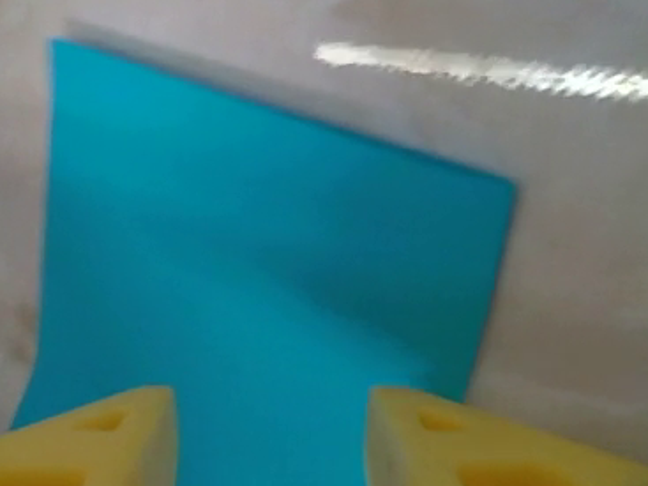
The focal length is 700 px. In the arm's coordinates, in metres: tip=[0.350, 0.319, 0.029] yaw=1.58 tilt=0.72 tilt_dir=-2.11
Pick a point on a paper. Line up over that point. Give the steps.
Paper: pixel (269, 239)
Where the gripper would land: (341, 375)
Offset right in the picture ≈ -0.013 m
Offset up in the picture ≈ 0.020 m
Picture right, in the arm's axes = (cos(yaw), sin(yaw)) = (cos(1.58), sin(1.58)) = (-0.009, 1.000)
Picture up, in the arm's axes = (-sin(yaw), cos(yaw)) = (-1.000, -0.009)
Move = offset right · picture right + offset up · picture up = -0.013 · (-0.009, 1.000) + 0.020 · (-1.000, -0.009) = (-0.020, -0.013) m
New position = tip + move = (0.350, 0.319) + (-0.020, -0.013) = (0.330, 0.306) m
Length of the move = √((-0.020)² + (-0.013)²) = 0.024 m
Lined up before the move (within 0.02 m)? 0.024 ≥ 0.02, so no
